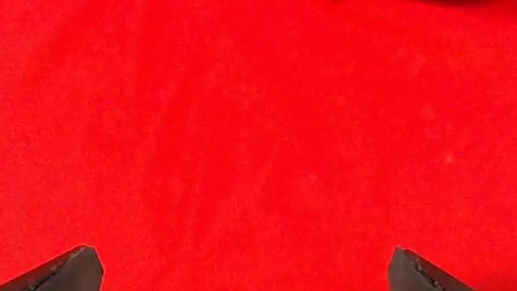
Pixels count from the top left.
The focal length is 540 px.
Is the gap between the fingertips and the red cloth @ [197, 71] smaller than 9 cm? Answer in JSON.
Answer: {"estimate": false}
